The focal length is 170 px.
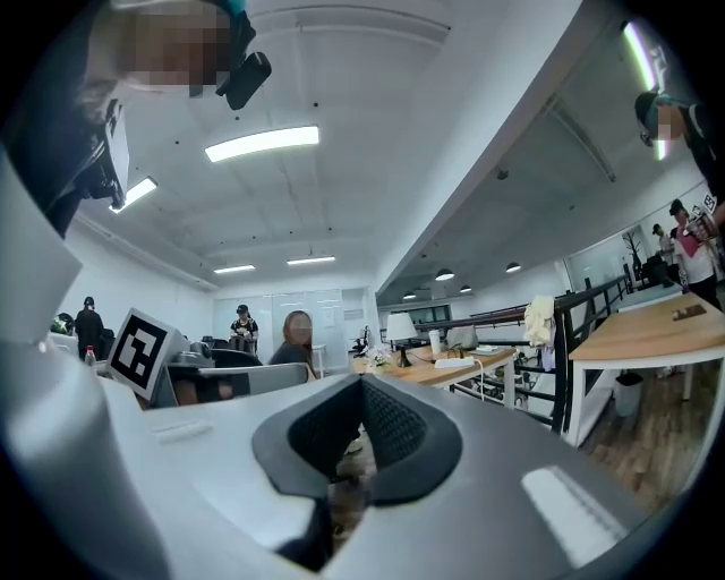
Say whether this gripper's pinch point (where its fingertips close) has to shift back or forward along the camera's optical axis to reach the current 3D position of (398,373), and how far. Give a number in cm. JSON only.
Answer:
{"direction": "forward", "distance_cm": 83.2}

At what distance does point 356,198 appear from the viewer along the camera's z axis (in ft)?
11.070

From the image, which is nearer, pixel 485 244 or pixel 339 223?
pixel 339 223

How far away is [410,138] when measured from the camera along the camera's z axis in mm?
1860

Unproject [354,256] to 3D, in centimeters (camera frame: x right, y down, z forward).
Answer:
(-30.1, -105.1, 541.0)

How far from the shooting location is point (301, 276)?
5.083m

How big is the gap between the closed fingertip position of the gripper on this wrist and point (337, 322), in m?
4.893

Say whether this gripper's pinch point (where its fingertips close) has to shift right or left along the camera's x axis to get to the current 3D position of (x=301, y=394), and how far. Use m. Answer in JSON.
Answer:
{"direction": "left", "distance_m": 0.024}

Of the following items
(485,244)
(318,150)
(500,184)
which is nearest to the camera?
(318,150)

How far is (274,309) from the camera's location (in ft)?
15.524

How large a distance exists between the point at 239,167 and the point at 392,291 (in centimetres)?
578.7

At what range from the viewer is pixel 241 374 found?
11.9 cm

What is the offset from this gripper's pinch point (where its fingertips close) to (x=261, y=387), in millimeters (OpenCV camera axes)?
(-84, 35, 19)

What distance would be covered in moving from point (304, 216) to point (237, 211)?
152.4cm

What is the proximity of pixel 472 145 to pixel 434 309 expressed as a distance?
6366mm

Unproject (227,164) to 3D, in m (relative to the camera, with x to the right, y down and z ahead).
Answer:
(-2.228, -2.039, 1.972)

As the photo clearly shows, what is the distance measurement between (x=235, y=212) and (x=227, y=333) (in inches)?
139.74

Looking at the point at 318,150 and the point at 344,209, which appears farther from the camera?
the point at 344,209

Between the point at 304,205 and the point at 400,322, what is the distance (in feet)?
11.150

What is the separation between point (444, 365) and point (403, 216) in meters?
2.404

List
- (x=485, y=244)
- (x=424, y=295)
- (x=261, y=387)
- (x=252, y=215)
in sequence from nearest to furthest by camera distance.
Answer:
1. (x=261, y=387)
2. (x=252, y=215)
3. (x=485, y=244)
4. (x=424, y=295)

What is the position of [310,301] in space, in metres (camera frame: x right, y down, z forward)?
(-1.553, 0.376, 4.920)

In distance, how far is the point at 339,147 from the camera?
2.191 m

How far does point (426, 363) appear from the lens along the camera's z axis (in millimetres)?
1064

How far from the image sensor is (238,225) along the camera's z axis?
11.471ft

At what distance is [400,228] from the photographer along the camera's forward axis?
9.358 feet

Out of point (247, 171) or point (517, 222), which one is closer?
point (247, 171)
